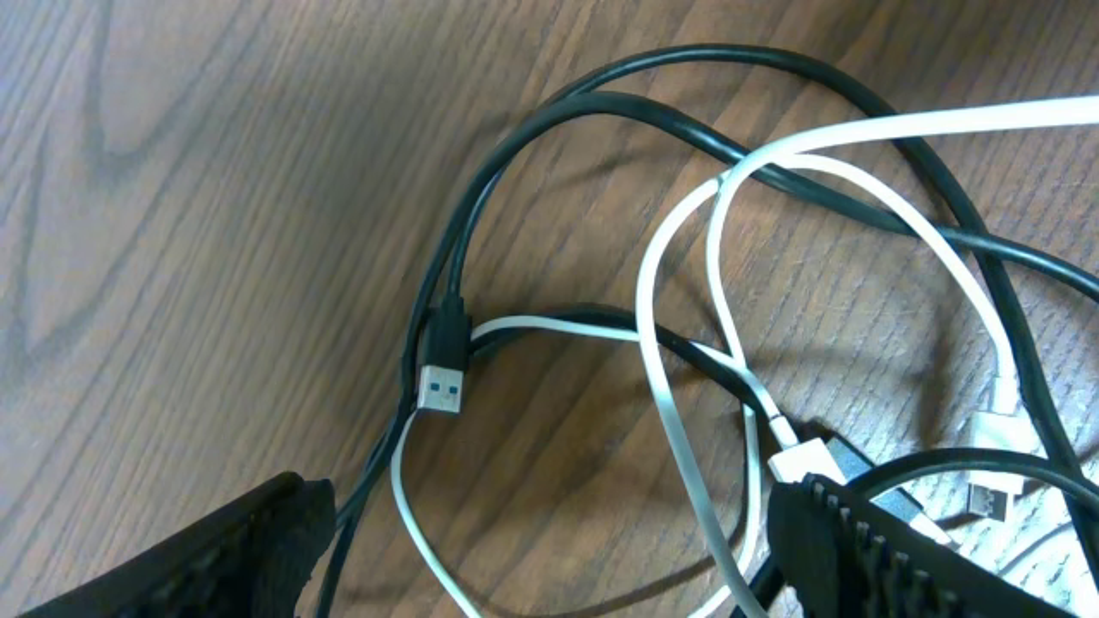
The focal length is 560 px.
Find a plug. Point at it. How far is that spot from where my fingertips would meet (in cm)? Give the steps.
Where the fingertips would meet: pixel (548, 507), depth: about 9.5 cm
Plug: pixel (449, 325), depth: about 16.4 cm
Ahead = object depth - fingertip depth = 16.4 - 9.5 = 6.9 cm
Right of the fingertips: about -3.0 cm
Down from the fingertips: about -2.9 cm
Distance = sqrt(ahead^2 + right^2 + down^2) = sqrt(6.9^2 + (-3.0)^2 + (-2.9)^2) = 8.1 cm
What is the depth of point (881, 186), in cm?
13.5
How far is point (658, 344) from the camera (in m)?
0.161
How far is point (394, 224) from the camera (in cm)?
18.7
